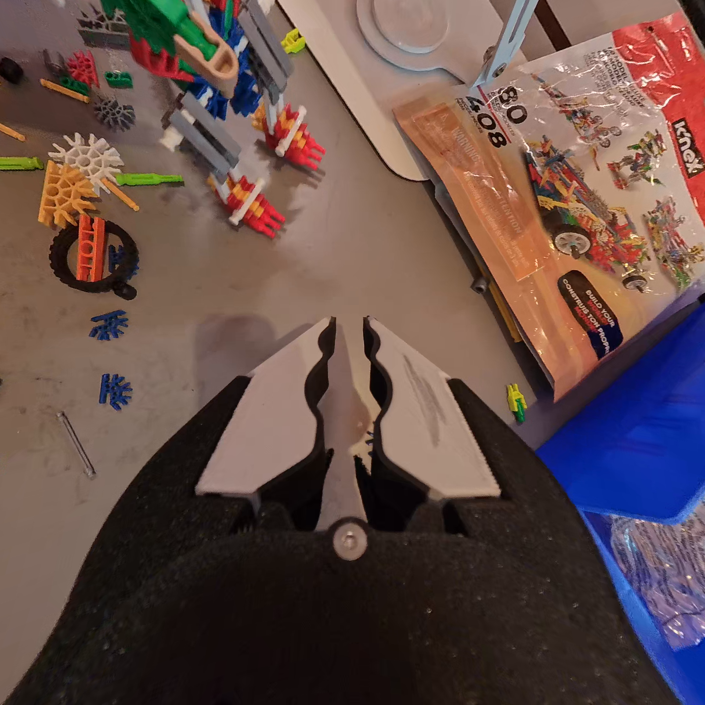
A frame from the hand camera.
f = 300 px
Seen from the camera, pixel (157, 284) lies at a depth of 18.8 cm.
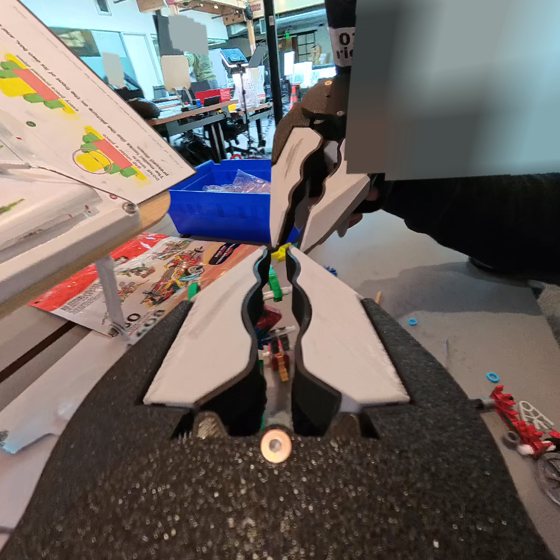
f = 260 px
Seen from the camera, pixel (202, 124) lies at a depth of 235.1 cm.
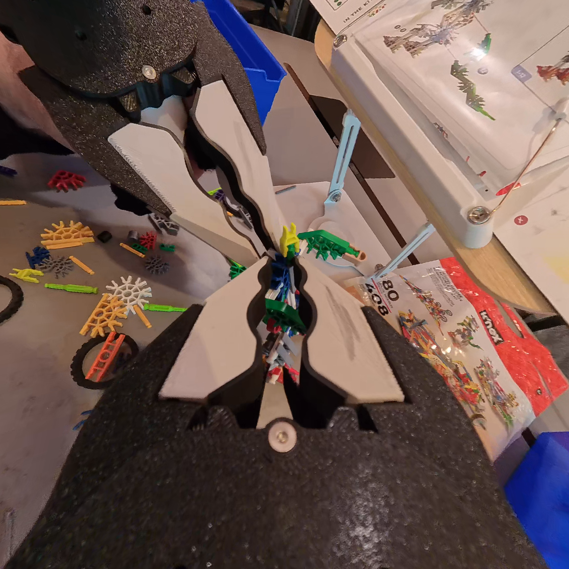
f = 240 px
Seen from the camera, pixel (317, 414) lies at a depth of 22.0 cm.
